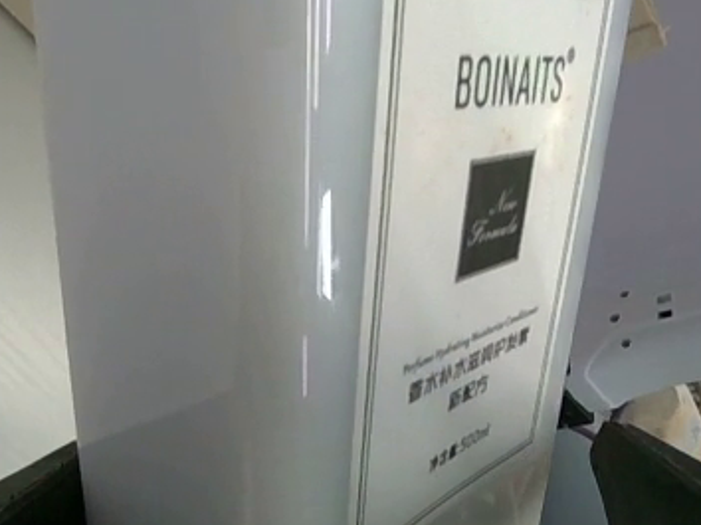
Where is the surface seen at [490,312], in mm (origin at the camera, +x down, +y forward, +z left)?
(7, 105, -19)

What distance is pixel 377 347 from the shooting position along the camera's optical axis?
8.9 centimetres

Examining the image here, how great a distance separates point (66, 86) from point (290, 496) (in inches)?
2.02

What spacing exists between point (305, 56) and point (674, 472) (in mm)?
80

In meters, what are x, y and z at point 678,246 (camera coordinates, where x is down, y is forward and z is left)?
(-0.016, 0.769, -0.331)

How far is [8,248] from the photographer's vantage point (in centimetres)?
35.8

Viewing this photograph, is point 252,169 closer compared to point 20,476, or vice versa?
point 252,169

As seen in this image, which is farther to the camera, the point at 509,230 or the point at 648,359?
the point at 648,359

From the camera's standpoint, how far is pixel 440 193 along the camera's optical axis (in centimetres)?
9.0

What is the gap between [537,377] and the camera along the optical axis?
0.12m

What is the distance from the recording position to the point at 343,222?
0.08 m

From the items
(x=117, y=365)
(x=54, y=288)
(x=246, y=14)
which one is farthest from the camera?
(x=54, y=288)

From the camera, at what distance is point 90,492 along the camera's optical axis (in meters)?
0.10

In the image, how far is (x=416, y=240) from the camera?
0.292ft

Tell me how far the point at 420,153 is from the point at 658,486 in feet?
0.22

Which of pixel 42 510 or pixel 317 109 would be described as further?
pixel 42 510

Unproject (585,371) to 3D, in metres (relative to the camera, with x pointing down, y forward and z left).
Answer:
(0.065, 0.453, -0.141)

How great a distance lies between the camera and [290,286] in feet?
0.26

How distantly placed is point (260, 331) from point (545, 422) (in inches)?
2.53

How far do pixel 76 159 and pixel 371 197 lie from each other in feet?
0.11

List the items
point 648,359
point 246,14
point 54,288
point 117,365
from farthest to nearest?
point 648,359 > point 54,288 > point 117,365 > point 246,14

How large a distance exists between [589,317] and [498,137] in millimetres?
395

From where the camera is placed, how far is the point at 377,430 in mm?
93
